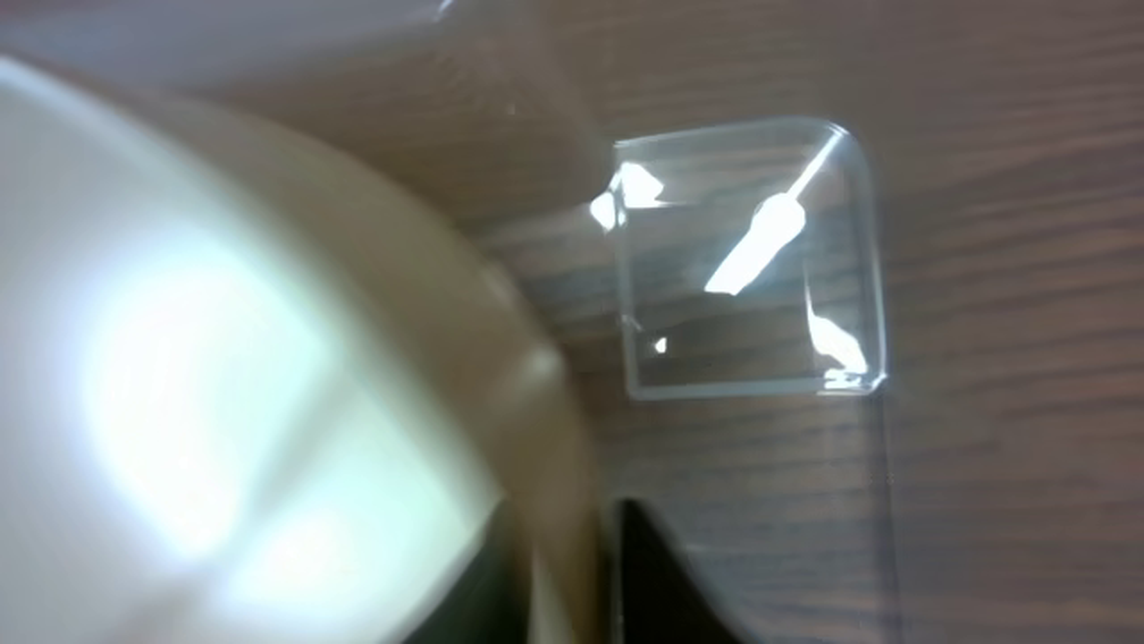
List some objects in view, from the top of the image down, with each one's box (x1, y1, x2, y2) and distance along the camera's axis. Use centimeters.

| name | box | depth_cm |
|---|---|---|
| clear plastic container | [0, 0, 611, 222] | 18.7 |
| clear plastic container | [611, 118, 887, 399] | 16.9 |

